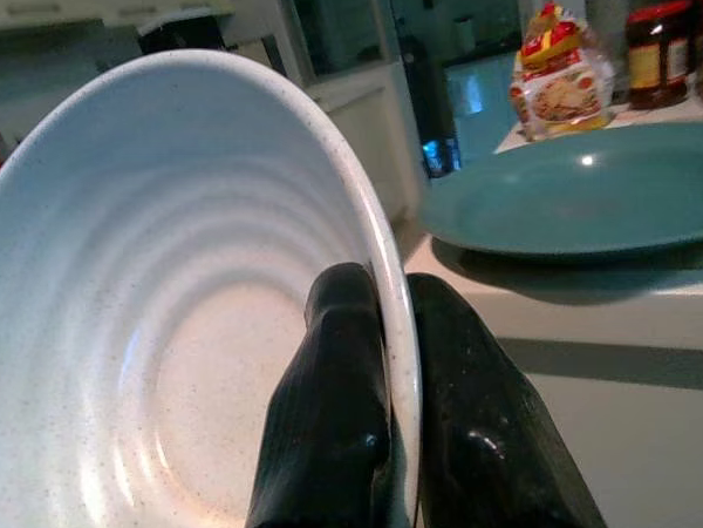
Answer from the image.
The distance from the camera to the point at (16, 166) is 0.130 metres.
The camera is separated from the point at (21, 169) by 0.131 metres.
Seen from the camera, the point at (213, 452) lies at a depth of 0.134 metres.
